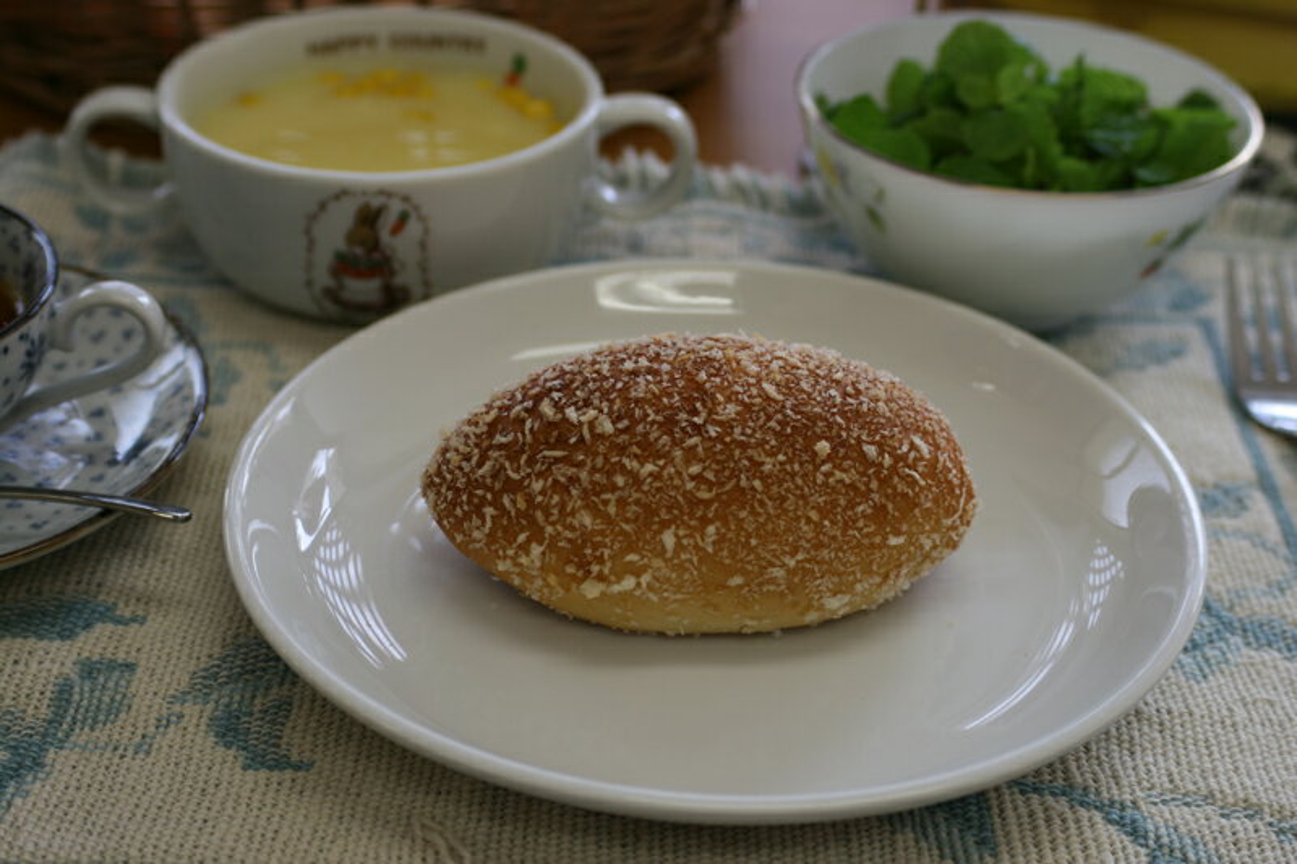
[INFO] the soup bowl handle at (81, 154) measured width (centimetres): 3
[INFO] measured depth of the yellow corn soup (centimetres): 56
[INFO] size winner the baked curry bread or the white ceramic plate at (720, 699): white ceramic plate
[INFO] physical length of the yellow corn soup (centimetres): 11
